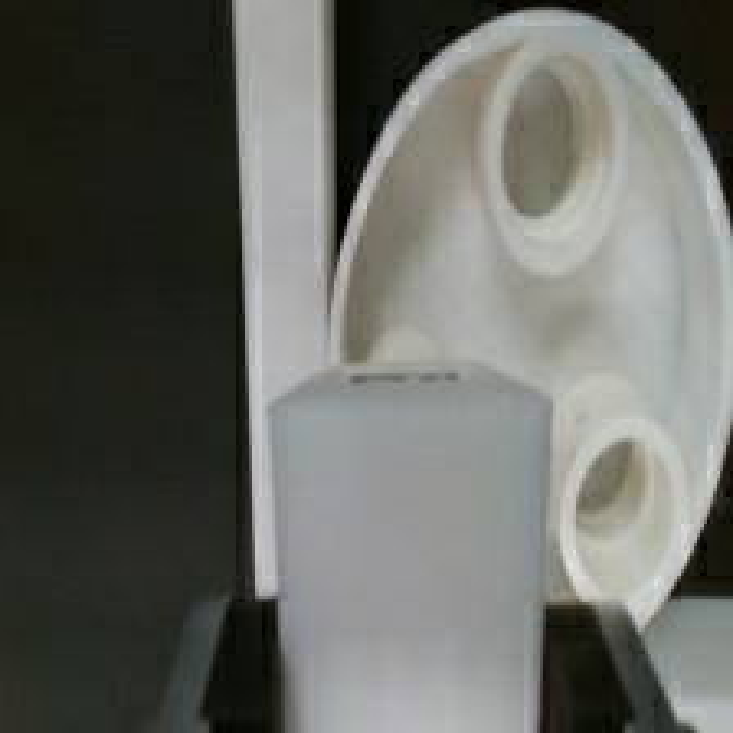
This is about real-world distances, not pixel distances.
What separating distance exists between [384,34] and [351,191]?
0.086 feet

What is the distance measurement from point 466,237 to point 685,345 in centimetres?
6.4

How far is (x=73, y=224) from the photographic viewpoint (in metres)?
0.157

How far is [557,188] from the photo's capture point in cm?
14.5

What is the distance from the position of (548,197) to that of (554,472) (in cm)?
4.4

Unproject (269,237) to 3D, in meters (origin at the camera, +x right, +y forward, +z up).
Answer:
(-0.025, 0.128, 0.017)

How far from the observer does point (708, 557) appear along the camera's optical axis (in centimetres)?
16.8

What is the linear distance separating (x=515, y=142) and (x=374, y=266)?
4.4cm

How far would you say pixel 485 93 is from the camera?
0.135m

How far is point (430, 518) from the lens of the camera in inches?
2.74

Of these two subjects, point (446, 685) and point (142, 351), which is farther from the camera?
point (142, 351)

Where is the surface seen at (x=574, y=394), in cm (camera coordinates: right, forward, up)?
(5.9, 15.1, -0.6)

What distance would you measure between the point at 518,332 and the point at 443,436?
9.1cm

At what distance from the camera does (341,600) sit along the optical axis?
0.233 feet

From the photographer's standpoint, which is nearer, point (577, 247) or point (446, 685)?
point (446, 685)

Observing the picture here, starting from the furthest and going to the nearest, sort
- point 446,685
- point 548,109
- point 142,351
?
1. point 142,351
2. point 548,109
3. point 446,685

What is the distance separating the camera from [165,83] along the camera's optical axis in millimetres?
149

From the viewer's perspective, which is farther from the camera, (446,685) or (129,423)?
(129,423)

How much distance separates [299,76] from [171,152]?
2.04 inches

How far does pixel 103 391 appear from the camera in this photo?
165 millimetres

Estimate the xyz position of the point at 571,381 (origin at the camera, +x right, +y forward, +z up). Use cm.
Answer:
(5.9, 15.4, -0.3)

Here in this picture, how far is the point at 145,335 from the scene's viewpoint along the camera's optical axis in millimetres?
162

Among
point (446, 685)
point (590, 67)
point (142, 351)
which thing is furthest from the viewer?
point (142, 351)
